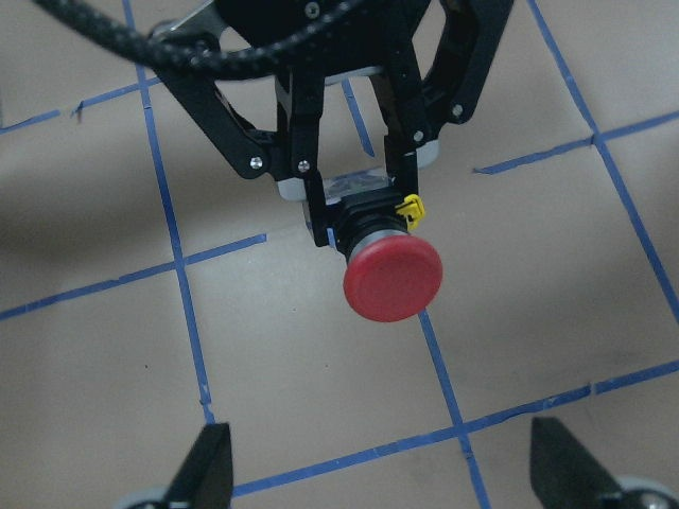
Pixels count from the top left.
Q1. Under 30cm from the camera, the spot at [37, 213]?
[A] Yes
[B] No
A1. [B]

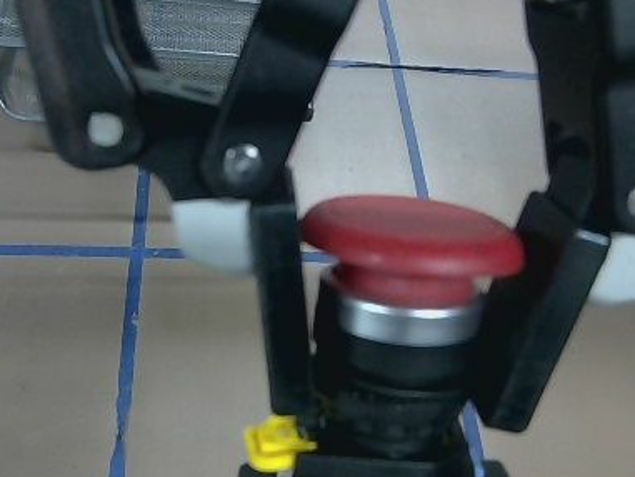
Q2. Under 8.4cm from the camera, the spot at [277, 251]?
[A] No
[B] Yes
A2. [A]

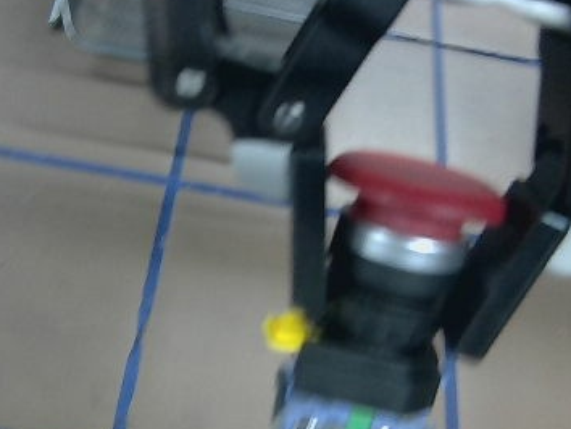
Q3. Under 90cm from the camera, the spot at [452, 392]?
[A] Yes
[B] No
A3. [A]

